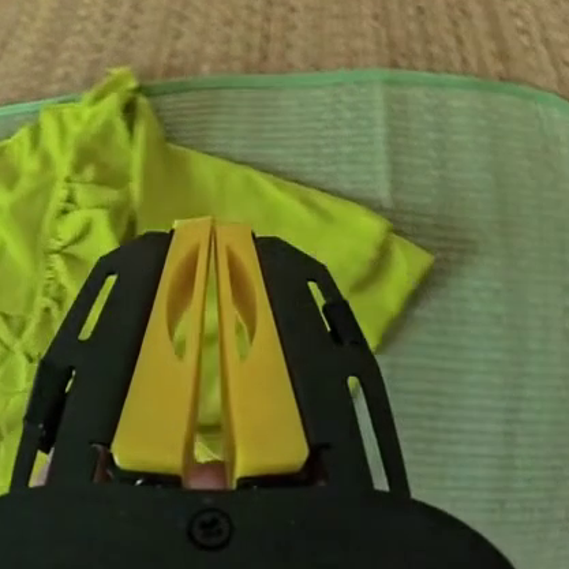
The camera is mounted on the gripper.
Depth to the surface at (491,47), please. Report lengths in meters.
roughly 0.301 m
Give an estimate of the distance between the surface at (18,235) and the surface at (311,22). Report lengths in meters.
roughly 0.378 m
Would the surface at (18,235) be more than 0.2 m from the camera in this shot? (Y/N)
Y
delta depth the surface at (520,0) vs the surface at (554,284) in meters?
roughly 0.047 m
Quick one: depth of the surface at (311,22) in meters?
roughly 0.332 m
